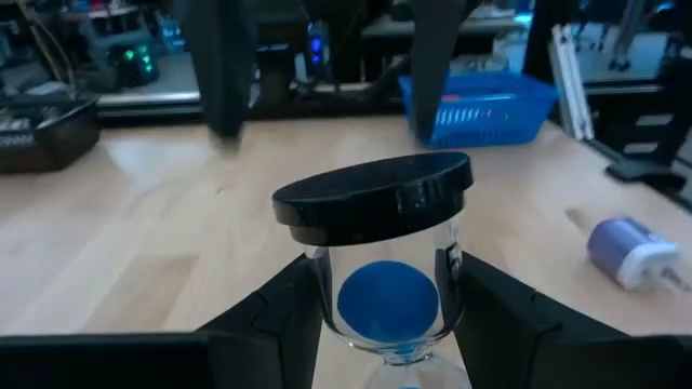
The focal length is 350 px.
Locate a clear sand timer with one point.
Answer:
(381,254)

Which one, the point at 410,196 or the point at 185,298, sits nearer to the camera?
the point at 410,196

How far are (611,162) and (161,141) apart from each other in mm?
508

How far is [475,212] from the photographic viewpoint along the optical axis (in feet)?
0.926

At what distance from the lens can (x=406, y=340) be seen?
0.076 meters

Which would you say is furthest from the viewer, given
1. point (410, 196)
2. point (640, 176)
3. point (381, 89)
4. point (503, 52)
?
point (503, 52)

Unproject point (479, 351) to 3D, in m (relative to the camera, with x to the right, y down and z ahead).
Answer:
(0.030, 0.036, 0.081)

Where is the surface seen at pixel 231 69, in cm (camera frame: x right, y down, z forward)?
(-3.5, -3.9, 10.4)

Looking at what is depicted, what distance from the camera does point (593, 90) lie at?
19.19 inches

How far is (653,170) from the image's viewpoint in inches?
12.33

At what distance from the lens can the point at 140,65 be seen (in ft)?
13.777

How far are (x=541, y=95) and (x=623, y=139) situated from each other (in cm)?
24.5

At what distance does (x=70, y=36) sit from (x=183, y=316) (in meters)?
4.794

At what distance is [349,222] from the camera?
6.9cm

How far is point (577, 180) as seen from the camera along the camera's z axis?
319 mm

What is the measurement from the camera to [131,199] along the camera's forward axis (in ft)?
1.062

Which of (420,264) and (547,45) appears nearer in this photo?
(420,264)
